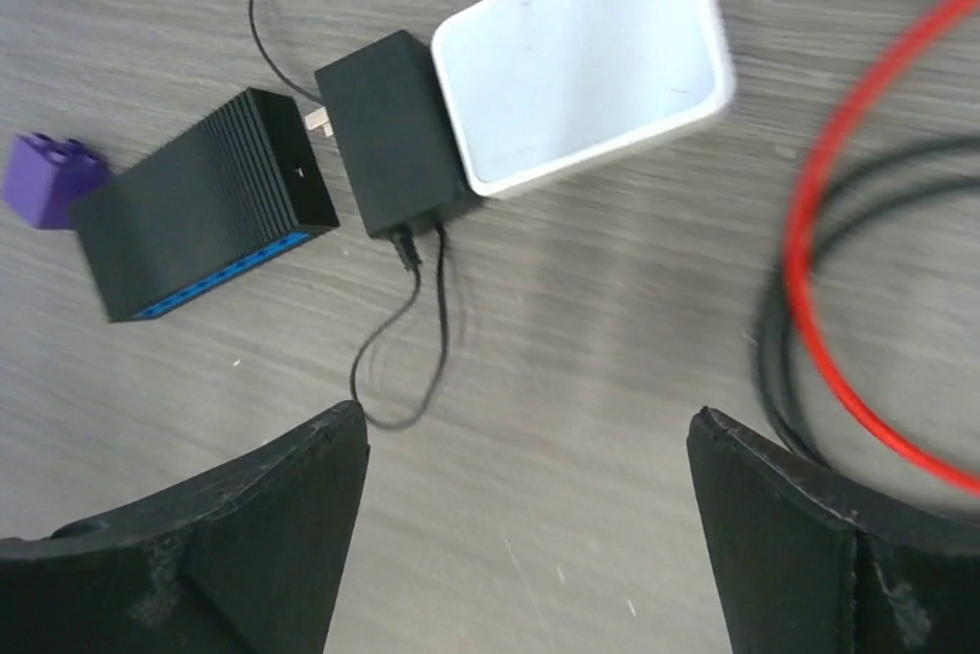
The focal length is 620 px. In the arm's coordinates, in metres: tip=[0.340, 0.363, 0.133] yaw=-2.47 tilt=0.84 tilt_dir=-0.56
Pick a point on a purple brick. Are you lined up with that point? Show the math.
Purple brick: pixel (58, 170)
Where the gripper would land if lowered vertically: (626, 365)
Offset right in the image ≈ -0.289 m
Offset up in the image ≈ 0.093 m
Image right, in the arm's axes = (cos(yaw), sin(yaw)) = (cos(-2.47), sin(-2.47)) = (-0.783, -0.622)
Image up, in the arm's axes = (-sin(yaw), cos(yaw)) = (0.622, -0.783)
Move = offset right × image right + offset up × image up = -0.289 × (-0.783, -0.622) + 0.093 × (0.622, -0.783) = (0.284, 0.107) m
Target = tip + move = (0.340, 0.363) + (0.284, 0.107) = (0.624, 0.470) m
Length of the move = √(0.284² + 0.107²) = 0.303 m
Lined up (within 0.02 m)? 0.303 ≥ 0.02, so no
